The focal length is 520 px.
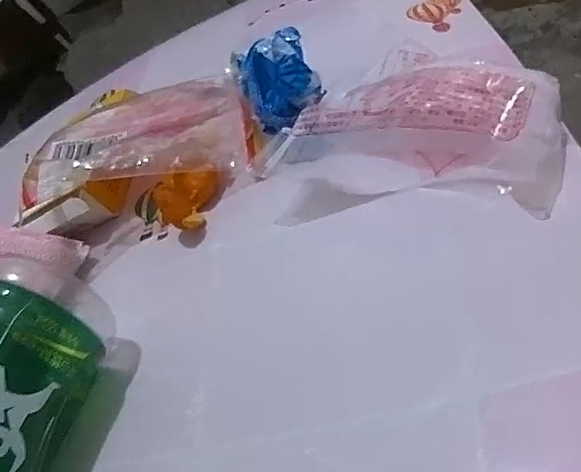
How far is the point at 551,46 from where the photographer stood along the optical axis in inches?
40.06

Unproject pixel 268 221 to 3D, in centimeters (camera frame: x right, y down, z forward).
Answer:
(-1.0, -0.7, 23.7)

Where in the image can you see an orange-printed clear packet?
(120, 169)

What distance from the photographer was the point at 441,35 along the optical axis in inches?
11.27

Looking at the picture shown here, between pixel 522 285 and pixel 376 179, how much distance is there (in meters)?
0.08

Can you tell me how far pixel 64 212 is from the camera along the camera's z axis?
0.28m

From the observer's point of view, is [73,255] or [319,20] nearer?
[73,255]

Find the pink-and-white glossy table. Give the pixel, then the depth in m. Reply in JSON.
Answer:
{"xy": [341, 388], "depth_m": 0.165}

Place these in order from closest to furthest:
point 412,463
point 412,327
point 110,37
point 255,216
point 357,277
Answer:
1. point 412,463
2. point 412,327
3. point 357,277
4. point 255,216
5. point 110,37

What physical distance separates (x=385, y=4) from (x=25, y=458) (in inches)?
13.43

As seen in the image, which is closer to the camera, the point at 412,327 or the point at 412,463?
the point at 412,463

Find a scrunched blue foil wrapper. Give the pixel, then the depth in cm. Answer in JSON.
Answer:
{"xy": [278, 79], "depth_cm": 23.9}

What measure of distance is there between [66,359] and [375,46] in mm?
246

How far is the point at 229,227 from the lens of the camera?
0.25 meters

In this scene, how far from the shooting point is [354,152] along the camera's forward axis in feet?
0.78

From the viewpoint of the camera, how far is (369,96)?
0.724 ft

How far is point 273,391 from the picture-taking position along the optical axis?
175 millimetres

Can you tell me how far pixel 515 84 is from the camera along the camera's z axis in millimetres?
187

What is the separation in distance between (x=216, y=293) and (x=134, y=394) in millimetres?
55

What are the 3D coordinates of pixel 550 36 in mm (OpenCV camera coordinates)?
(591, -491, 1043)
